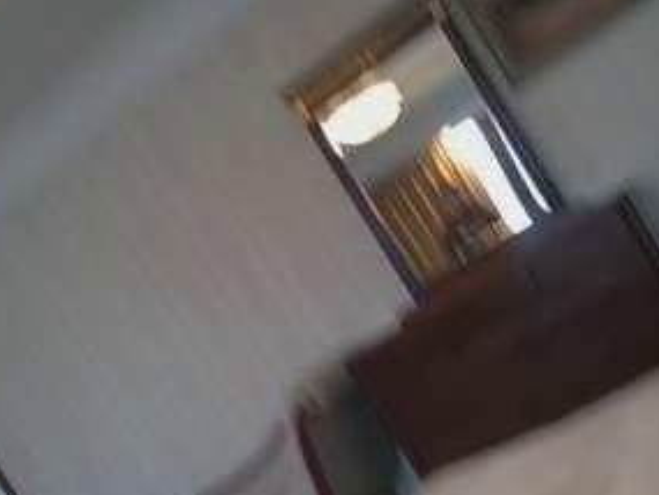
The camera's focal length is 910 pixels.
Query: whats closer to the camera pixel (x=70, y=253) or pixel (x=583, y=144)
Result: pixel (x=583, y=144)
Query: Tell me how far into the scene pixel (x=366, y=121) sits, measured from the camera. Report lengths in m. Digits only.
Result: 3.50
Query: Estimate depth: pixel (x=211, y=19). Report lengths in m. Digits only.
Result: 3.68
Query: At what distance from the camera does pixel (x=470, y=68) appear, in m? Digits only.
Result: 3.35
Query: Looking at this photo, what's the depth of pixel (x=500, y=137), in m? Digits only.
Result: 3.35
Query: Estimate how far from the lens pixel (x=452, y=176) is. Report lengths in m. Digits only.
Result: 3.42
